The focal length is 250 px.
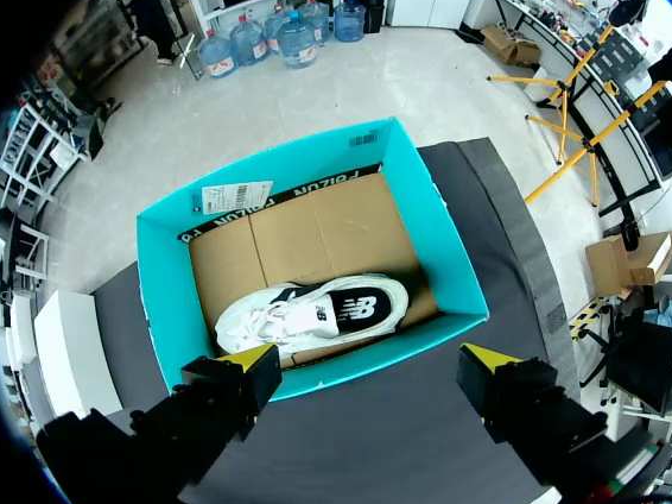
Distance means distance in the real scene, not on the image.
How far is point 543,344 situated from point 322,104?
169.6 centimetres

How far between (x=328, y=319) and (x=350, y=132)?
0.240 m

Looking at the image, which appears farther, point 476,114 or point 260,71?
point 260,71

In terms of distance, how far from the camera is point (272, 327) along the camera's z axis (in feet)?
1.005

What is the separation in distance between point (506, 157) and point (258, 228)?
5.375 feet

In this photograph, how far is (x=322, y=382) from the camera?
0.236 meters

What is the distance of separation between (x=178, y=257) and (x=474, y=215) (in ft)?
1.798

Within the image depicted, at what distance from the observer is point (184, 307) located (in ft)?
1.142

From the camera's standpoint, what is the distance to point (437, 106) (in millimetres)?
1415

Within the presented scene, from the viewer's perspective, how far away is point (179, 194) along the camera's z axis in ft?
0.960

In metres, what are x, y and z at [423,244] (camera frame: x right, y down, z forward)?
(0.130, -0.012, 0.357)

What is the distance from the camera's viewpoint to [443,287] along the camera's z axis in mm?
332

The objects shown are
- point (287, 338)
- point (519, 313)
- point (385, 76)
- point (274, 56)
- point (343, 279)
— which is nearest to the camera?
point (287, 338)

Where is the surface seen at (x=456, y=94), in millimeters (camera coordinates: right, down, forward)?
(855, -1200, 1441)

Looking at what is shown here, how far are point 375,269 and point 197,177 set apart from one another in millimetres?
1468

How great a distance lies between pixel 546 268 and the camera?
388 millimetres

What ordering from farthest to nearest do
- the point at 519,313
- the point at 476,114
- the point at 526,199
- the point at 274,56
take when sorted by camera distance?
the point at 274,56
the point at 476,114
the point at 526,199
the point at 519,313

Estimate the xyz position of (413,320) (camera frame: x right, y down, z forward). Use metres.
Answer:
(0.122, 0.109, 0.374)

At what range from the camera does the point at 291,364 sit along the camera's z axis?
1.220ft

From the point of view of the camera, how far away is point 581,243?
1121 millimetres

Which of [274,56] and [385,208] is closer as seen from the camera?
[385,208]

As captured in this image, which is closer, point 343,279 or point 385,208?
point 343,279

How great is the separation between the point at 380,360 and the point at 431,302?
0.570ft
